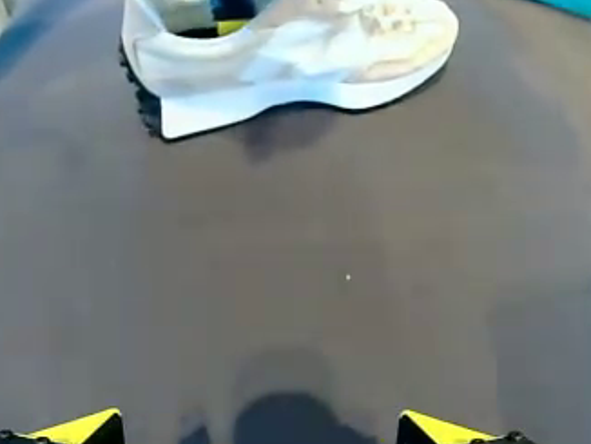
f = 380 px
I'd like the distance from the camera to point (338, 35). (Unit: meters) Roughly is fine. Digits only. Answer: 0.25
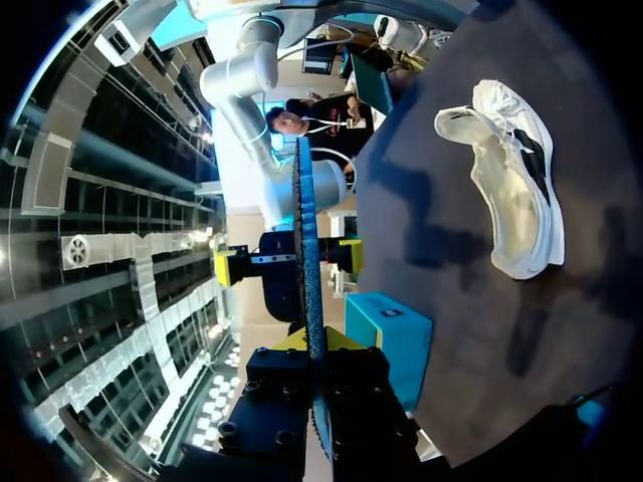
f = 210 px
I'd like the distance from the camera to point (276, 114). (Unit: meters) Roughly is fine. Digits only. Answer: 1.18
